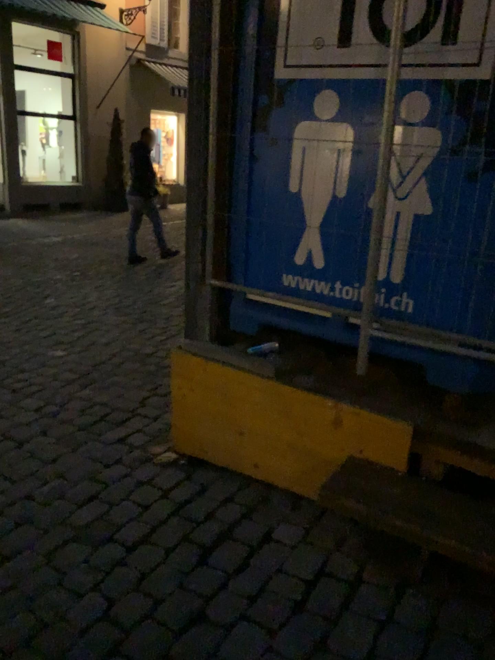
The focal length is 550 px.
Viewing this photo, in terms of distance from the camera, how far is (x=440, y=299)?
1895mm

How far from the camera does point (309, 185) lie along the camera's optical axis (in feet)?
6.79

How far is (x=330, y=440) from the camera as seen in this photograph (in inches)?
81.5

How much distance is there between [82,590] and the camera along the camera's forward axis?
1.78 meters

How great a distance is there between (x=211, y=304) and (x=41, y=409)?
123cm

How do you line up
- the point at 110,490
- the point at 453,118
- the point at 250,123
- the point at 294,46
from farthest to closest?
the point at 110,490, the point at 250,123, the point at 294,46, the point at 453,118

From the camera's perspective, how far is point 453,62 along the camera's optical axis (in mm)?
1706

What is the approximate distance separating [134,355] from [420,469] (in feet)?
7.85

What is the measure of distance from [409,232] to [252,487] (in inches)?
46.9

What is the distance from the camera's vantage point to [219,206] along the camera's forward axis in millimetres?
2430

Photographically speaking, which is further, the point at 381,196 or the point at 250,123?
the point at 250,123

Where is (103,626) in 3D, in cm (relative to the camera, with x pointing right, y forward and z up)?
(-43, 164, -90)

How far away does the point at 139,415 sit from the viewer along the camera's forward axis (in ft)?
9.80

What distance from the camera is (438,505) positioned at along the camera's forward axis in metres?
1.72

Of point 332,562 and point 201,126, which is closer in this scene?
point 332,562

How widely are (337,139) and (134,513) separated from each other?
1599 mm

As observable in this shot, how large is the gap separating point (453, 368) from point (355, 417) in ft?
1.25

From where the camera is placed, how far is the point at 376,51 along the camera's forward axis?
1.83 meters

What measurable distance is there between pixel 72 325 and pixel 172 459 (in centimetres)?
234

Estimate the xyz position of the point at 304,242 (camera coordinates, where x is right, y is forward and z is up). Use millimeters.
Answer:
(224, 2137, 311)

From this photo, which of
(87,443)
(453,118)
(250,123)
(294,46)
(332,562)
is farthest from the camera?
(87,443)

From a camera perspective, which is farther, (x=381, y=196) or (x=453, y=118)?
(x=381, y=196)

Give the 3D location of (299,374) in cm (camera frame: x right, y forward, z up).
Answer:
(21, 224, -21)
